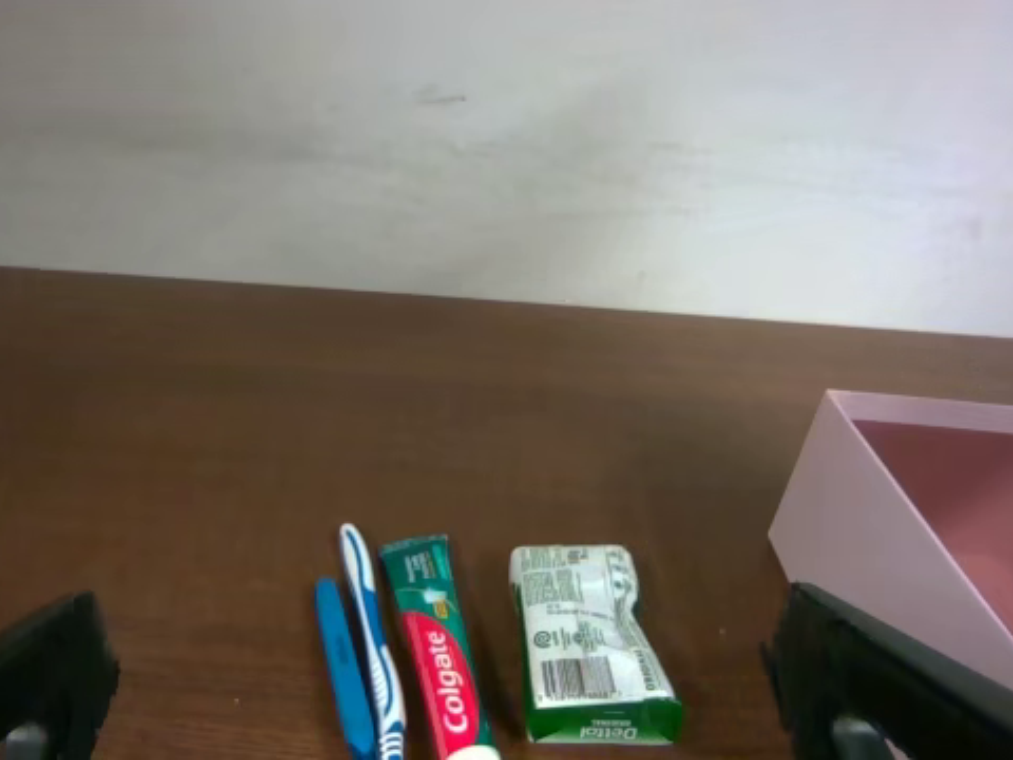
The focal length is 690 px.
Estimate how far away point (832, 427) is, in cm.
31.3
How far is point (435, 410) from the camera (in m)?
0.464
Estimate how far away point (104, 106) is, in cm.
57.3
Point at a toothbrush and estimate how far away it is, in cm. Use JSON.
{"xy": [387, 689], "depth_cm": 26.3}
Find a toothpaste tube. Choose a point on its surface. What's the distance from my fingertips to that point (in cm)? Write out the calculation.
Where the fingertips would meet: pixel (441, 624), depth ≈ 9.5 cm
Toothpaste tube: pixel (414, 558), depth ≈ 32.8 cm
Ahead = object depth - fingertip depth = 32.8 - 9.5 = 23.3 cm
Right of the fingertips ≈ -1.5 cm
Down from the fingertips ≈ 5.0 cm
Total distance = sqrt(ahead^2 + right^2 + down^2) = sqrt(23.3^2 + (-1.5)^2 + 5.0^2) = 23.9 cm
